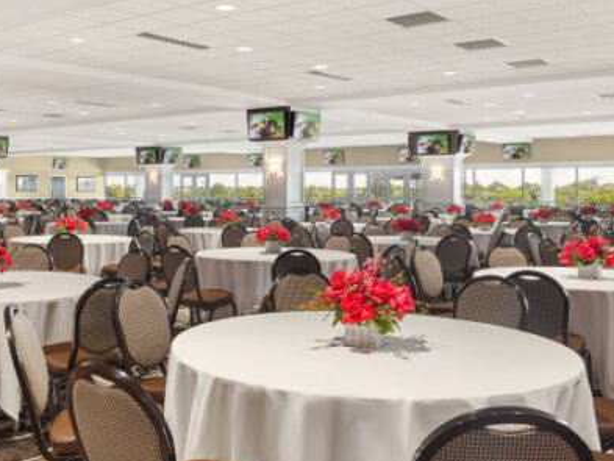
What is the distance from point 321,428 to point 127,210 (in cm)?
1669

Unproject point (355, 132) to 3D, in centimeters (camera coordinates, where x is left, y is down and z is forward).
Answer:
(-126, -266, 1922)

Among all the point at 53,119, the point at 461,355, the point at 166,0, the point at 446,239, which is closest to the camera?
the point at 461,355

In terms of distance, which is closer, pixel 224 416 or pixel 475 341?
pixel 224 416

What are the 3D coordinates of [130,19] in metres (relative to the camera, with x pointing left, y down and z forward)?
(1.75, -2.09, 6.77)

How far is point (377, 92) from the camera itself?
1206 cm

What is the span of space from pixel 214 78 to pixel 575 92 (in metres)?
5.89

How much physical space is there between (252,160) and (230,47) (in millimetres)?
19930

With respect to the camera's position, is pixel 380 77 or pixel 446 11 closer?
pixel 446 11

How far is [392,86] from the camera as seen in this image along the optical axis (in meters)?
11.5

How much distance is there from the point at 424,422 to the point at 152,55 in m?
7.46

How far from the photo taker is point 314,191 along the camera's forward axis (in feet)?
93.9

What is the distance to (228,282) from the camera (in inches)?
242

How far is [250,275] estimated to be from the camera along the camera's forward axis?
6048 millimetres

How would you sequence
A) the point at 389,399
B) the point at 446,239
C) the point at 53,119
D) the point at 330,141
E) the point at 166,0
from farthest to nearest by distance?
the point at 330,141 → the point at 53,119 → the point at 446,239 → the point at 166,0 → the point at 389,399

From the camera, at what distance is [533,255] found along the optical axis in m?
7.15

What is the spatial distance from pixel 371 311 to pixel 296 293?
154 centimetres

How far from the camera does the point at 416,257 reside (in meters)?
5.89

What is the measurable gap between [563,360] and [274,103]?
11110mm

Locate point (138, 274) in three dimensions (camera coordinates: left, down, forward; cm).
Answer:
(131, 34, 540)

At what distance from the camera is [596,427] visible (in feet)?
8.57

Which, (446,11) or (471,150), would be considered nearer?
(446,11)

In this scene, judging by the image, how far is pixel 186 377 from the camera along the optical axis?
2.47 meters
